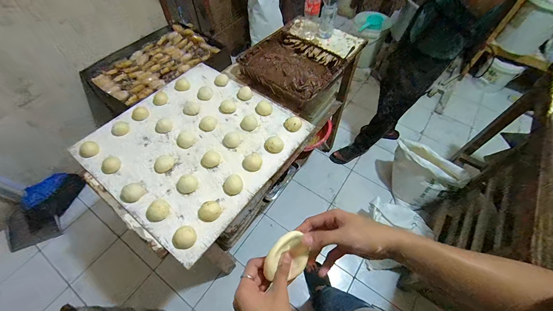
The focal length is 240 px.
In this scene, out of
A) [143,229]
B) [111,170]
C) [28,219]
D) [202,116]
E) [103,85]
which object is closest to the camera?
[143,229]

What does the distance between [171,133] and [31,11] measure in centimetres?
111.0

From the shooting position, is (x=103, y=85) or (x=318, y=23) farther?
(x=103, y=85)

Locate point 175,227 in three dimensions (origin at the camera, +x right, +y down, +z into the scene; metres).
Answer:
(-0.270, 0.191, 0.641)

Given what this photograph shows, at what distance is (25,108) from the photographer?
1.318m

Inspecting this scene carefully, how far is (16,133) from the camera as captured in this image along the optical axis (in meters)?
1.343

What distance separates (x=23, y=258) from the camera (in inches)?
55.52

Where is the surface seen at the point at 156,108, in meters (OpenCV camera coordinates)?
(-0.439, -0.173, 0.877)

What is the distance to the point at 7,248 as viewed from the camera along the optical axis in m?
1.426

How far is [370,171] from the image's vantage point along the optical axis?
823mm

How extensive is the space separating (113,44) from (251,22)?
4.301ft

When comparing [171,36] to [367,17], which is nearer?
[171,36]

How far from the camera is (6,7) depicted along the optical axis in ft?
3.640

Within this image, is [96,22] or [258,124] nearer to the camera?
[258,124]

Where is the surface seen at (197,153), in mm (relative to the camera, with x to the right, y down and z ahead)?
(-255, -7, 776)

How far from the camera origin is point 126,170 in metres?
0.736

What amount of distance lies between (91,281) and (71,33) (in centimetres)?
139.0

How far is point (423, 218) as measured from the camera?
64.9 centimetres

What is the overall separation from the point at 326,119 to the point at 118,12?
1.442 m

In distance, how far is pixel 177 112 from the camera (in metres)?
0.878

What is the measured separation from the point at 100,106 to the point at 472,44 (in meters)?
2.045

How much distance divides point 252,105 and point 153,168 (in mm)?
389

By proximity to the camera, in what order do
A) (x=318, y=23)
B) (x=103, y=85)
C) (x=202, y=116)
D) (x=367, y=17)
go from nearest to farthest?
(x=202, y=116), (x=318, y=23), (x=103, y=85), (x=367, y=17)
